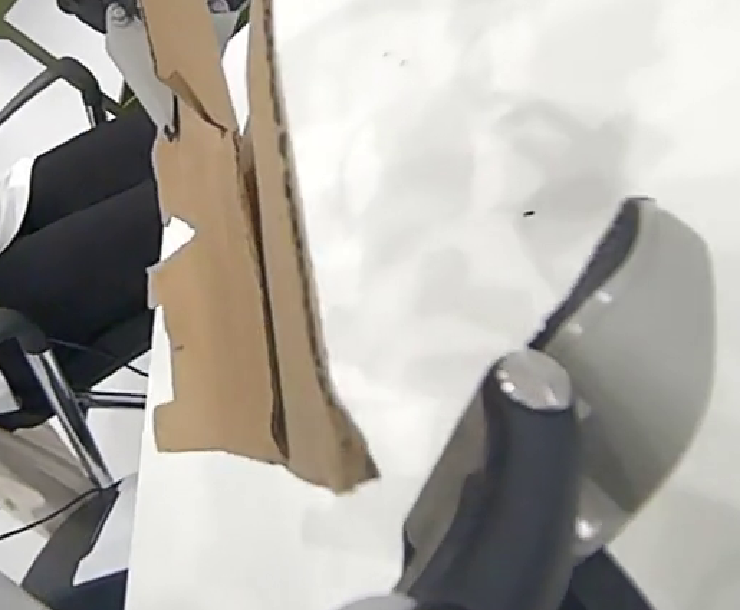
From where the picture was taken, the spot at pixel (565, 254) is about 0.318 meters away.
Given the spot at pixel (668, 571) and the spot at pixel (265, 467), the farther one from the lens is the spot at pixel (265, 467).
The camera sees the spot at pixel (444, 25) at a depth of 0.427 meters.
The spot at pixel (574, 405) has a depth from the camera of 0.088 meters.
